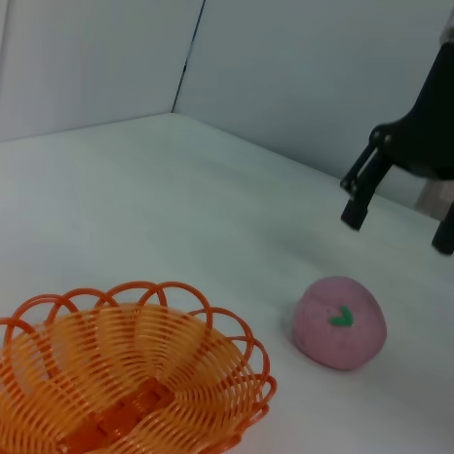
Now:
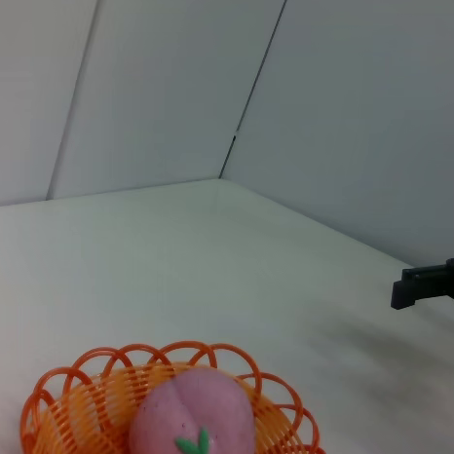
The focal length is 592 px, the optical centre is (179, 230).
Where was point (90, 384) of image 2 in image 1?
[33, 332]
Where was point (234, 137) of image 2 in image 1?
[184, 69]
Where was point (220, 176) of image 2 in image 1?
[172, 110]
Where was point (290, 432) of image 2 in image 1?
[242, 362]
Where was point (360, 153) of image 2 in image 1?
[312, 79]
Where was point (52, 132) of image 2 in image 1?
out of view
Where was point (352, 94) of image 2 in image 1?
[301, 17]
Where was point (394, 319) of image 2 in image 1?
[347, 244]
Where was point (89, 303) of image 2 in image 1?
[35, 249]
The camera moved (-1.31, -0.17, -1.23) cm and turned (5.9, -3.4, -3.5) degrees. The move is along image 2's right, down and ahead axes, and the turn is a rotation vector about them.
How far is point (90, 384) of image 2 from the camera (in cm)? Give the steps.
Same point in image 1: (33, 332)
Lens distortion: small
Corrected for the turn = (33, 332) rotated by (-5.9, 3.4, 3.5) degrees = (59, 386)
Parallax in x = 59 - 90 = -31 px
Pixels from centre = 59 - 179 = -120 px
Depth = (focal length * move right - pixels from centre * move ahead) / parallax = (592 * (-1.31) - (-120) * (-1.23)) / (-31) = (-775.52 - 147.6) / (-31) = -923.12 / (-31) = 29.8 cm
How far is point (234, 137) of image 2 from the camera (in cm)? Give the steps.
Same point in image 1: (184, 69)
Lens distortion: small
Corrected for the turn = (184, 69) rotated by (-5.9, 3.4, 3.5) degrees = (227, 134)
Parallax in x = 227 - 234 = -7 px, too small to triangulate
Depth: about 91.5 cm
